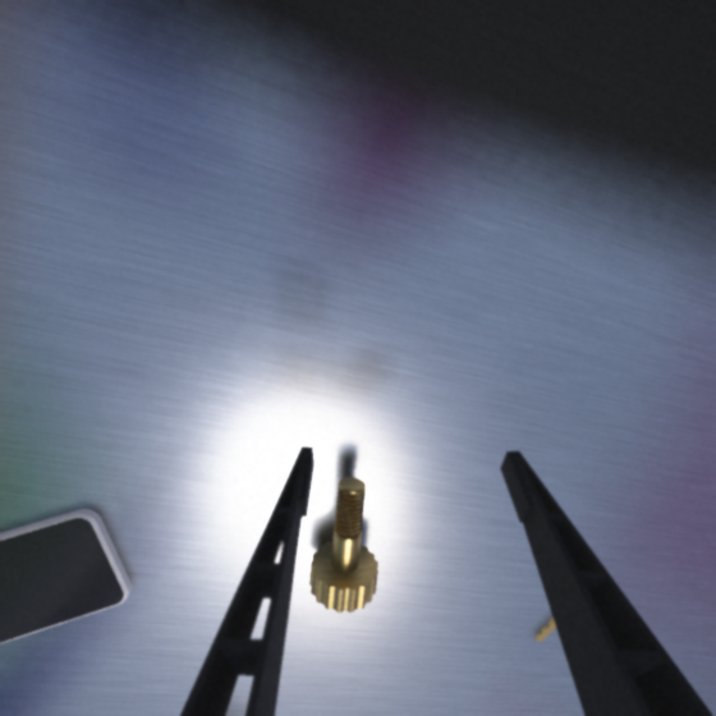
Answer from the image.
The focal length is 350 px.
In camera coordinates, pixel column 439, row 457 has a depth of 269 mm.
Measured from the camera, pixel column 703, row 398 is 298 mm away.
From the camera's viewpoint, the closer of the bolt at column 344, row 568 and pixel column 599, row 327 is the bolt at column 344, row 568.
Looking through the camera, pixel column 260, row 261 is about 224 mm away.
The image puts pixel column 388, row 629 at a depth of 289 mm.
